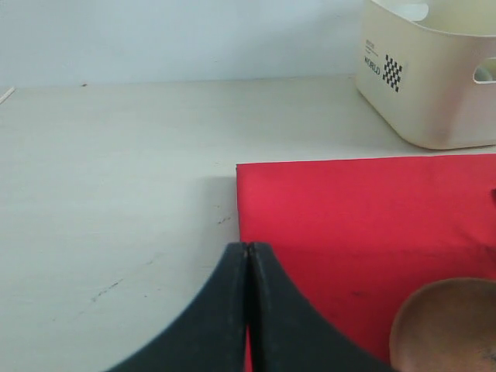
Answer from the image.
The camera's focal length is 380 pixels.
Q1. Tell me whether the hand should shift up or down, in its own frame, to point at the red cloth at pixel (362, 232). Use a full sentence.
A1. In gripper coordinates, pointing straight at the red cloth at pixel (362, 232) requires the gripper to move down.

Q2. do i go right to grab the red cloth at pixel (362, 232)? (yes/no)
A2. Yes.

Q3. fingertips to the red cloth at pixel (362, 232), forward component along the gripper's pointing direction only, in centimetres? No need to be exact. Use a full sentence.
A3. Projected onto the approach axis, the distance from the fingertips to the red cloth at pixel (362, 232) comes to 21 centimetres.

